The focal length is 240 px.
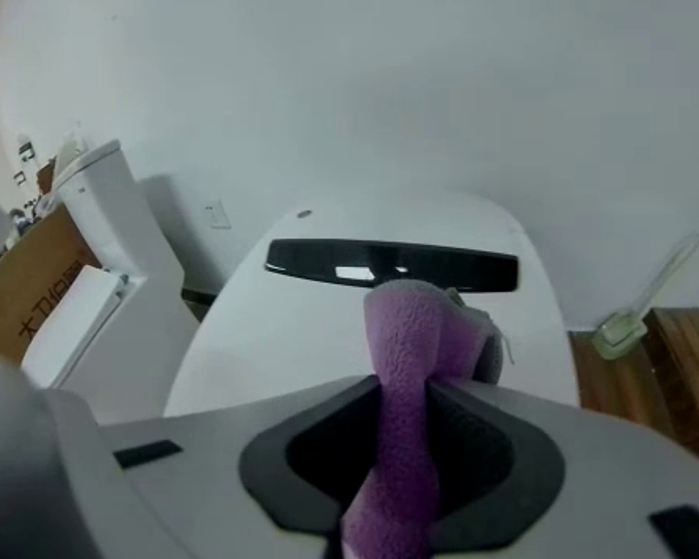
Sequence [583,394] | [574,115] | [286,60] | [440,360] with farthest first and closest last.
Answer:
1. [583,394]
2. [286,60]
3. [574,115]
4. [440,360]

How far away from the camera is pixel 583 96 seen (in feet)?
0.588

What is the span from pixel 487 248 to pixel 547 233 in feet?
0.893

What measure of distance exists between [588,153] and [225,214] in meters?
0.796

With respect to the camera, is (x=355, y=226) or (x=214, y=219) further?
(x=214, y=219)

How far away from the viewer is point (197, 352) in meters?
0.251

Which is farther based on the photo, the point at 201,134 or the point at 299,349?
the point at 201,134

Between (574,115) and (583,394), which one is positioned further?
(583,394)

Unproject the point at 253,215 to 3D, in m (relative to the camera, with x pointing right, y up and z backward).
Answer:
(-0.238, 0.151, -0.569)

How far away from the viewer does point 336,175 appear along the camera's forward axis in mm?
425

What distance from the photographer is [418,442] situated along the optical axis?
0.285ft

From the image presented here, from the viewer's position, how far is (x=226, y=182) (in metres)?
0.524

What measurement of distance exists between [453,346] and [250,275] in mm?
264

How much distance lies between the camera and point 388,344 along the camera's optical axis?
0.335 ft

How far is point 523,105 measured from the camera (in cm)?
23.3

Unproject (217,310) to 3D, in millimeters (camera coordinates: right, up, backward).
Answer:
(-160, -38, -281)

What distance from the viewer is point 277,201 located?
0.516 metres

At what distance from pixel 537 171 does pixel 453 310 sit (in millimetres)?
367

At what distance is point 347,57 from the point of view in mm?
276

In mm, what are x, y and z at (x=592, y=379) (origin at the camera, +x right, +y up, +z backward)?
(616, -285, -399)

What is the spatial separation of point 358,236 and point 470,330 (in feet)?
0.604

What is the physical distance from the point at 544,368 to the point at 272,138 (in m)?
0.536

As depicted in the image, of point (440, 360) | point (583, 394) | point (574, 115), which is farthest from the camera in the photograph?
point (583, 394)
